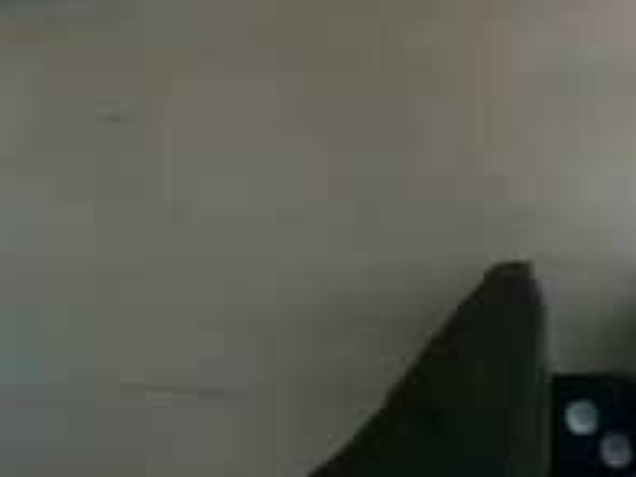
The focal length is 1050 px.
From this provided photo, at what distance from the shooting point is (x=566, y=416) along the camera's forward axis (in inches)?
3.86

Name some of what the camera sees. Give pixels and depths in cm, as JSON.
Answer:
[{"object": "small black die", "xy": [605, 455], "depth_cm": 9.7}]

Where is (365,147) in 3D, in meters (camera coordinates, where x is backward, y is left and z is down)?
(-0.111, -0.005, -0.010)

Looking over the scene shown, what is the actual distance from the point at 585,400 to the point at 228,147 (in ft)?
0.145

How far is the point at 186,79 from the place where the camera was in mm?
113

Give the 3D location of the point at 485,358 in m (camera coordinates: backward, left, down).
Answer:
(-0.082, -0.013, 0.009)

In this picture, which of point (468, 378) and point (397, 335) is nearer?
point (468, 378)

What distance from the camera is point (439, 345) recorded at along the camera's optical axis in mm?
86

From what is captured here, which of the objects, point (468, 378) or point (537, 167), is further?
point (537, 167)

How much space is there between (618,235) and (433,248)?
1.9 cm

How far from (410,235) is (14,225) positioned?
0.130 ft

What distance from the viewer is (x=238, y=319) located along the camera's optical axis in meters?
0.111

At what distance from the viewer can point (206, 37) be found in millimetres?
113

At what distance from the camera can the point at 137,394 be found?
11.1 centimetres

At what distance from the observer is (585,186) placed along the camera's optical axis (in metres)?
0.108

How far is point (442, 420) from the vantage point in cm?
7.2
